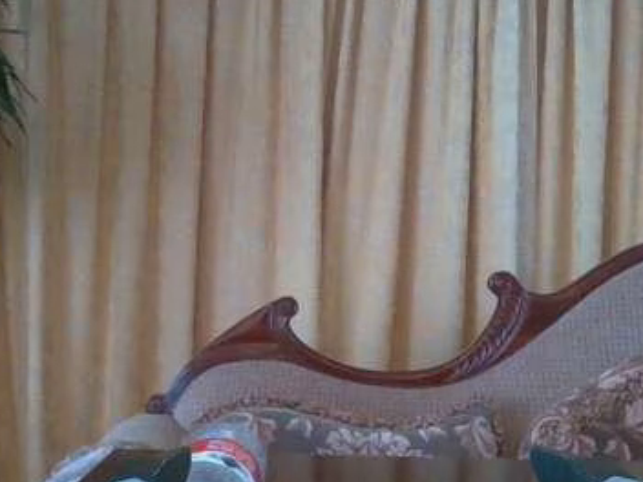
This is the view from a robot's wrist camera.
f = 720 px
farther from lens, the surface at [227, 247] or the surface at [475, 435]: surface at [227, 247]
the surface at [94, 278] depth (from camera) (meters): 2.4
the surface at [309, 296] distance from lens (meters): 2.3
estimated 3D distance, the surface at [349, 50] to the surface at [309, 296] (meters): 0.8
sensor-to-surface at [353, 303] distance (meters): 2.4
camera range to the surface at [349, 50] (meters): 2.4
range to the surface at [550, 125] (meters): 2.4
